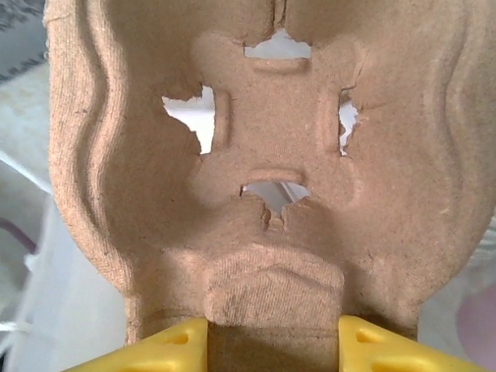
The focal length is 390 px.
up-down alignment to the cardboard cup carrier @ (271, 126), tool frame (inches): 1.5 up
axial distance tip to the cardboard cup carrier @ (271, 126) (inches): 2.1
